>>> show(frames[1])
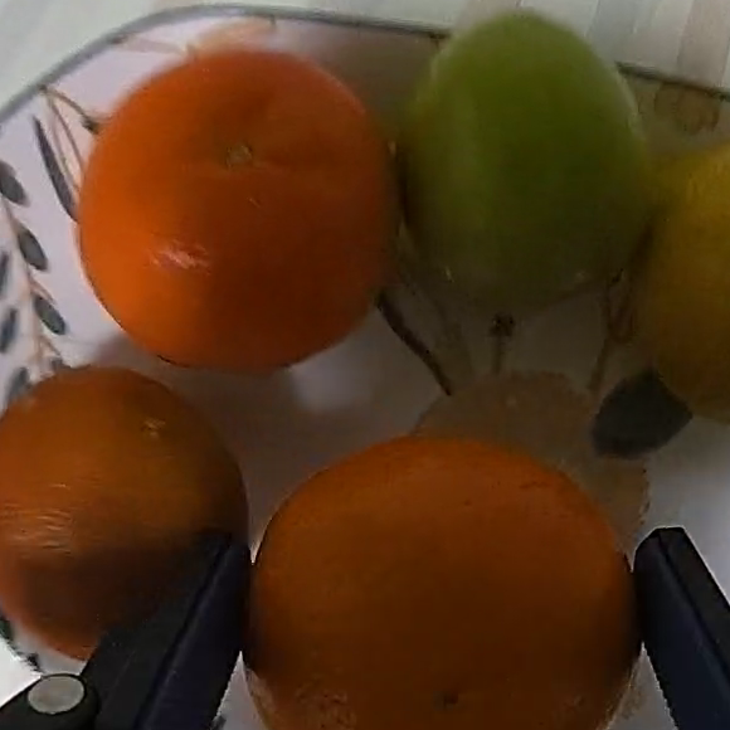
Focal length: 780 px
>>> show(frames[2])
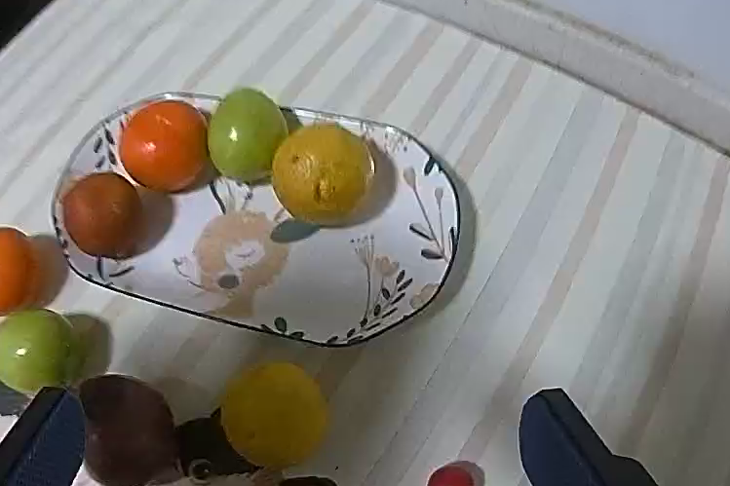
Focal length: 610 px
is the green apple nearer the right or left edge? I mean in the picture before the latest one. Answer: Right.
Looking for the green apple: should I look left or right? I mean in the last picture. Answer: Left.
